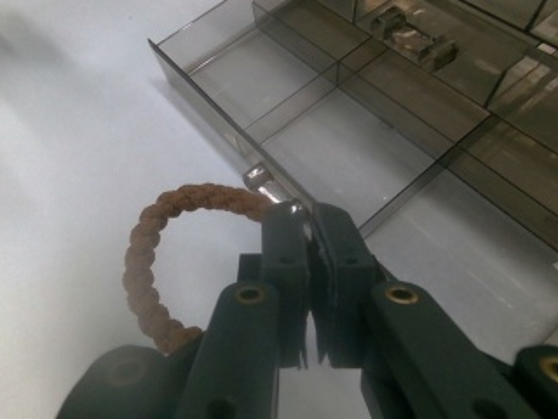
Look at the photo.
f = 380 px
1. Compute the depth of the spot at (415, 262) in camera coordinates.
6.3 in.
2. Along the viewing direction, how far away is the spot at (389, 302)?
2.5 in.
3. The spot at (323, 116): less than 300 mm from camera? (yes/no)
Yes.
